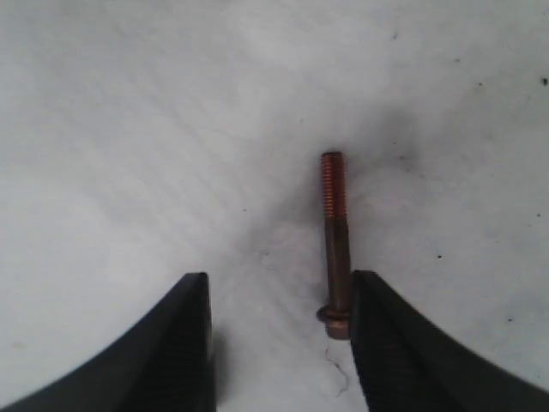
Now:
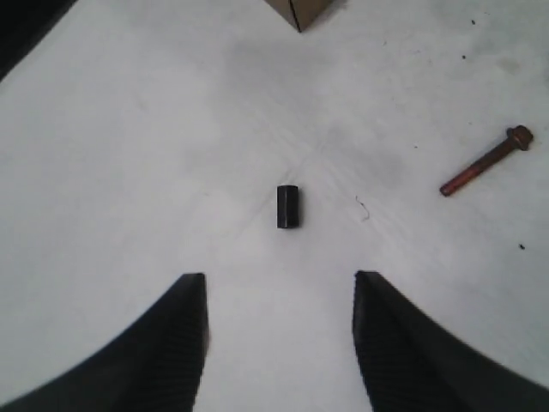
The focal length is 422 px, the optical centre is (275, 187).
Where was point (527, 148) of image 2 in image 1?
out of view
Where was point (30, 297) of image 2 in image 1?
out of view
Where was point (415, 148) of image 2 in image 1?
[426, 256]
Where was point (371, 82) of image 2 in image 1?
[348, 126]
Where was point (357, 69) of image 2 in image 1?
[322, 97]
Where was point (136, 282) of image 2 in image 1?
out of view
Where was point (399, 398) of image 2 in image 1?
on the gripper
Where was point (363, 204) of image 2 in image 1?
[334, 357]
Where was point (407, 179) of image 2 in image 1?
hidden
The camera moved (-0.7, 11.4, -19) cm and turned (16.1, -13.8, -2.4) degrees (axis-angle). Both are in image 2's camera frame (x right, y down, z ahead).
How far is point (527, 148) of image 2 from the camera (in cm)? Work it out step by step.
Same point in image 1: out of view, so can't triangulate
Depth ≈ 31.9 cm
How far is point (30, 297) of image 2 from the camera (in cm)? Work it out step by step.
Same point in image 1: out of view, so can't triangulate
Depth ≈ 40.1 cm
